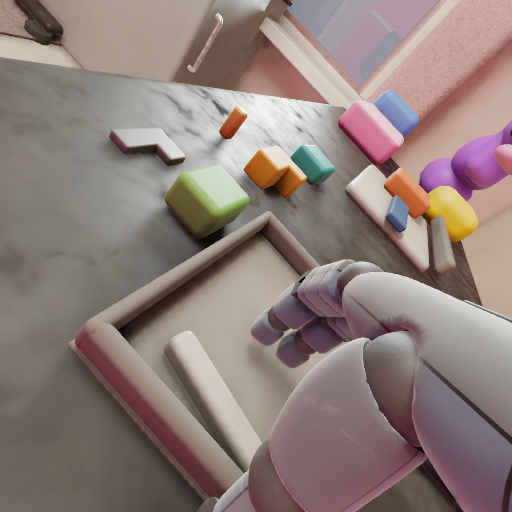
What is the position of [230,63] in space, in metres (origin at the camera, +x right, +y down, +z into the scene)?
(-0.146, -1.099, 1.844)

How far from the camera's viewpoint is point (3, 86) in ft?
0.635

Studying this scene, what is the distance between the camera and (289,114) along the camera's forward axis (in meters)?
0.587

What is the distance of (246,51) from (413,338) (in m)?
2.161

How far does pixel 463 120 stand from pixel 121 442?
2111 mm

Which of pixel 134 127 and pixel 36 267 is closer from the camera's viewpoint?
pixel 36 267

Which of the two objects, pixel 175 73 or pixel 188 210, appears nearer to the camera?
pixel 188 210

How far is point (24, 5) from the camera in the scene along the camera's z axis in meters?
1.684

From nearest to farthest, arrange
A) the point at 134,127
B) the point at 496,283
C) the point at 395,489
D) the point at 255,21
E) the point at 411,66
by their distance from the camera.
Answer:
the point at 395,489 < the point at 134,127 < the point at 496,283 < the point at 411,66 < the point at 255,21

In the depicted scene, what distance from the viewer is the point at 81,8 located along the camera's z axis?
1.647 m

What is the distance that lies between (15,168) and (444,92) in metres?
1.873

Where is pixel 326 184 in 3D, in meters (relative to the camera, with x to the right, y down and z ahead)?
(0.105, -0.106, 0.480)

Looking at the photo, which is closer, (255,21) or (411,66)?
(411,66)

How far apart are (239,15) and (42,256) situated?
1839mm

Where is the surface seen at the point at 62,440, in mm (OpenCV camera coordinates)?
(-68, 65, 114)

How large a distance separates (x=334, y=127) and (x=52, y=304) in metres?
0.784

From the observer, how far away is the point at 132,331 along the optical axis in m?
0.150

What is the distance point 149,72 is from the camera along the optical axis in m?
1.613

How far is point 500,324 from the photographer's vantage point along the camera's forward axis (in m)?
0.061

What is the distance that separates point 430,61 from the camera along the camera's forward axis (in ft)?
4.996

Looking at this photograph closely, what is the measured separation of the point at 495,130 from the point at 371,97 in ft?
2.160

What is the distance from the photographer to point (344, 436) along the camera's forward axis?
0.212ft

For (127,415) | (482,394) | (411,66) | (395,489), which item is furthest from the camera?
(411,66)
